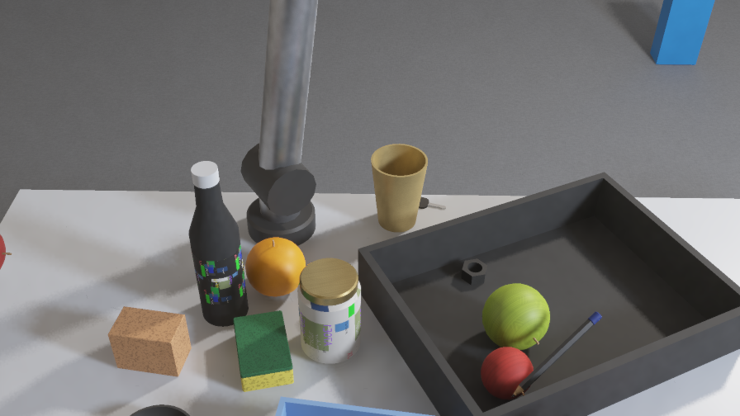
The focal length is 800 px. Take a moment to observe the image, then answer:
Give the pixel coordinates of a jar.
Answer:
(329,310)

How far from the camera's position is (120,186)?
2559mm

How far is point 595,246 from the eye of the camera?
1.154 m

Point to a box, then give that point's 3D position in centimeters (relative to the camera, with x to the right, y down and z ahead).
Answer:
(150, 341), at (-25.6, 15.6, 93.1)

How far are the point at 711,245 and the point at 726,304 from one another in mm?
179

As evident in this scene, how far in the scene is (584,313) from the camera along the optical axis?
3.448 ft

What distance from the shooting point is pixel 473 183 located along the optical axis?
8.496ft

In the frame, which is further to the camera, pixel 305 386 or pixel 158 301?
pixel 158 301

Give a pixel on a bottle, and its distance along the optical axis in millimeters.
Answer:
[216, 250], 948 millimeters

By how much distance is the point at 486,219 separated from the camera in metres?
1.100

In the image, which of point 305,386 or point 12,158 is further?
point 12,158

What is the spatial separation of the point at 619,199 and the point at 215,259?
57.8 centimetres

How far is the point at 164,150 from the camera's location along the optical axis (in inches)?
106.99

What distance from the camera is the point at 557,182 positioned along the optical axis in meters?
2.601

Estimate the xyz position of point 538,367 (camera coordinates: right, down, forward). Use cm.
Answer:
(19.2, 18.1, 90.5)

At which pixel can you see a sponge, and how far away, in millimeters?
[263,351], 958 millimeters

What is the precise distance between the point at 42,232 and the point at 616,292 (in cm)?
82.3

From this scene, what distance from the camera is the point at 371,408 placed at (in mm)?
848

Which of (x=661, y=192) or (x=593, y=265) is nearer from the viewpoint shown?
(x=593, y=265)

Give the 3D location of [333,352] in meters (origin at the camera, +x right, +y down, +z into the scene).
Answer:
(-0.044, 0.174, 0.964)

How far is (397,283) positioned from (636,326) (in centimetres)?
31.6
